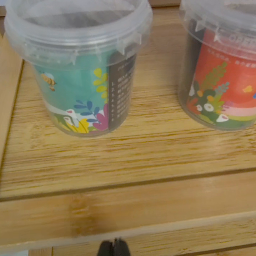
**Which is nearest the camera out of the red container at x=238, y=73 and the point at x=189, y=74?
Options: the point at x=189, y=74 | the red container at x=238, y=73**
the red container at x=238, y=73

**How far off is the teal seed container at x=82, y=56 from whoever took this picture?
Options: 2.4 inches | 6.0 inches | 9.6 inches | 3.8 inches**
3.8 inches

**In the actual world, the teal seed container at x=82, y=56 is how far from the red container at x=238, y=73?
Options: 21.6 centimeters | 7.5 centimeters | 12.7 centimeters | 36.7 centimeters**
7.5 centimeters

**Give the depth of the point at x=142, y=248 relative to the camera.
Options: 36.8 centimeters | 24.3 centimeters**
24.3 centimeters

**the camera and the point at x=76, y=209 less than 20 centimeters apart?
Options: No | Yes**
Yes

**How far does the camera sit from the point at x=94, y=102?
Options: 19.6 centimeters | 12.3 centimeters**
12.3 centimeters

